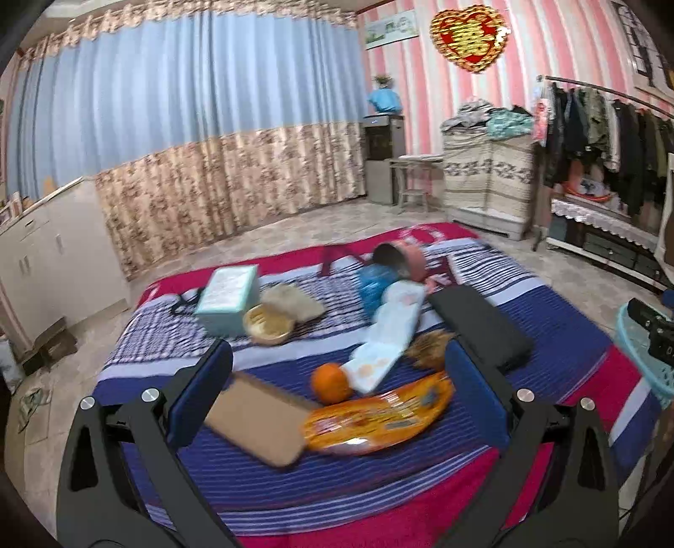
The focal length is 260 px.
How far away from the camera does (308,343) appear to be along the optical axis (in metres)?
0.307

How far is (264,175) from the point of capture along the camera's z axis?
2.330 m

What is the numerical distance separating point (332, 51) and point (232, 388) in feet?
10.489

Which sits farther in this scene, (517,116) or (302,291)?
(517,116)

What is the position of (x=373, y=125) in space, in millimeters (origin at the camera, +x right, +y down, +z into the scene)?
(396, -1544, 2516)

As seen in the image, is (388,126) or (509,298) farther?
(388,126)

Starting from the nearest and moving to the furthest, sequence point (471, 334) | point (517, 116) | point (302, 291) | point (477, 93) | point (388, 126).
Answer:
point (471, 334), point (302, 291), point (517, 116), point (477, 93), point (388, 126)

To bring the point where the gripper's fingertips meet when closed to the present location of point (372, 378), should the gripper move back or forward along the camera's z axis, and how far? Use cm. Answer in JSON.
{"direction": "forward", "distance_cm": 11.4}

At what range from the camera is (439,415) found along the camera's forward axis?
7.74 inches

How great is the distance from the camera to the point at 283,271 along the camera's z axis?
0.445m

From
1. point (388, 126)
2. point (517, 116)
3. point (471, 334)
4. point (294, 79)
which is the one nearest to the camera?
point (471, 334)

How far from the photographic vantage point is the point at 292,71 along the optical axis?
204.1 centimetres

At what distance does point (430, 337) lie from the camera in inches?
9.54

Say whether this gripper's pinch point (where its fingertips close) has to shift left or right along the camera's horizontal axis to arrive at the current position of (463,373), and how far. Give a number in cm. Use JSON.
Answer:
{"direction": "right", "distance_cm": 4.8}

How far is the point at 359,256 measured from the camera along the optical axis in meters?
0.461

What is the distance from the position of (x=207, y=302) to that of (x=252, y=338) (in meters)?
0.083

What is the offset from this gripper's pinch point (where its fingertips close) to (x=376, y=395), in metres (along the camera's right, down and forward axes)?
(0.038, 0.087, 0.096)

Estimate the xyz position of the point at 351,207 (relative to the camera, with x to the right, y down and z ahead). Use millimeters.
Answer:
(154, -662, 2784)

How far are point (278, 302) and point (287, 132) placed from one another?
244.8cm

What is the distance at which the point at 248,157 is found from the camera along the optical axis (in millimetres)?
2145

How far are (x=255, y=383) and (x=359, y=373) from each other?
112 mm

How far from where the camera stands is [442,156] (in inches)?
80.66

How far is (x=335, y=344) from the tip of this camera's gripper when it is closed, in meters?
0.183

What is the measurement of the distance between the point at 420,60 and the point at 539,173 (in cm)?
168.9

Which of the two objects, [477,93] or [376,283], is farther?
[477,93]

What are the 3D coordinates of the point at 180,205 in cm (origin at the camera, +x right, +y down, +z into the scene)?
(-133.1, -53.6, 188.6)

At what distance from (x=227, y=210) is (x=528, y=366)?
2403 millimetres
